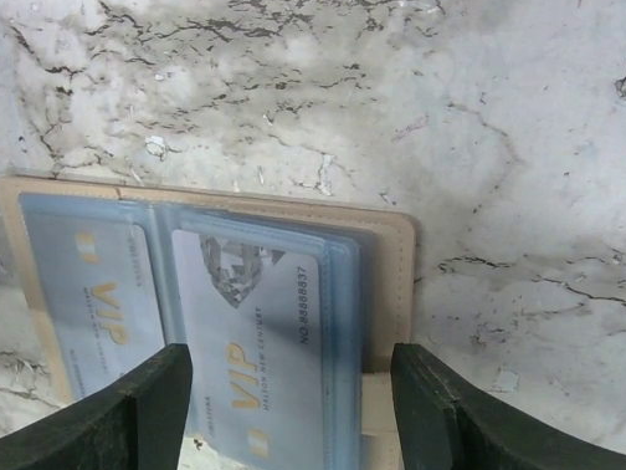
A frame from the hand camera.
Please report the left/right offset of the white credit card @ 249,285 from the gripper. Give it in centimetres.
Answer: Around 1.3 cm left.
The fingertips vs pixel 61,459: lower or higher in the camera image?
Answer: The fingertips are higher in the camera image.
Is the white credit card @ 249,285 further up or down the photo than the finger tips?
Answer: In the photo, the white credit card @ 249,285 appears further up.
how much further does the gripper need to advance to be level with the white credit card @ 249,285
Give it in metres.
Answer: 0.023 m more.
